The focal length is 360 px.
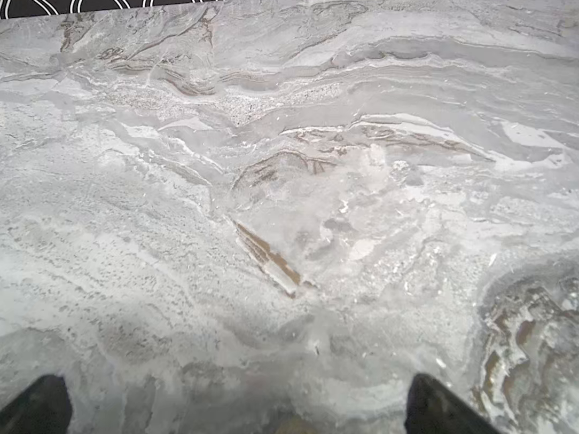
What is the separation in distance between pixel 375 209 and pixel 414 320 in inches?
2.31

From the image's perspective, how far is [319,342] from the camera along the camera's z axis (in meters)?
0.16

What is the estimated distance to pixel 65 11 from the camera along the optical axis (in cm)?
35.5

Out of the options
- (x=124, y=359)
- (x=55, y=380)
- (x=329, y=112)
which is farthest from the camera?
(x=329, y=112)

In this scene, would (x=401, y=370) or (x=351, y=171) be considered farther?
(x=351, y=171)

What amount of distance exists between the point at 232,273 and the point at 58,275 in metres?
0.09

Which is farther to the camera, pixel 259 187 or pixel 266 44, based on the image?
pixel 266 44

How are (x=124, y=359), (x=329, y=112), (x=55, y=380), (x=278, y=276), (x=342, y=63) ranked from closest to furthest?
(x=55, y=380), (x=124, y=359), (x=278, y=276), (x=329, y=112), (x=342, y=63)

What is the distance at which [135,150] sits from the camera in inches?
8.74

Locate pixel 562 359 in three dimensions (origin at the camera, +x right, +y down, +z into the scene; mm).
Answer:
(108, 53, 168)

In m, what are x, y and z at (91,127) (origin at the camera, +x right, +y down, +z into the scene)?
(-0.141, -0.060, 0.233)

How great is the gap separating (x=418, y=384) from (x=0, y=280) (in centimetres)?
19.1

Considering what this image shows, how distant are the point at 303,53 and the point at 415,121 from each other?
109 mm

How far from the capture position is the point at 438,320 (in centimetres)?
17.3

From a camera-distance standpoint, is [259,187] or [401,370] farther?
[259,187]

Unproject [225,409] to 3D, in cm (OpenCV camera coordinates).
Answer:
(-2.6, 7.1, 14.3)

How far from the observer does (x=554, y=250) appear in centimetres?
19.9

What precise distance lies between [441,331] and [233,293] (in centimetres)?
9.2

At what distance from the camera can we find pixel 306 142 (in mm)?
235

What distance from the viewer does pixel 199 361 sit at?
15.2 centimetres

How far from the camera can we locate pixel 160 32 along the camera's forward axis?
313mm

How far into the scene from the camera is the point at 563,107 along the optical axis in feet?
0.88

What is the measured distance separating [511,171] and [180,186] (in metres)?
0.20
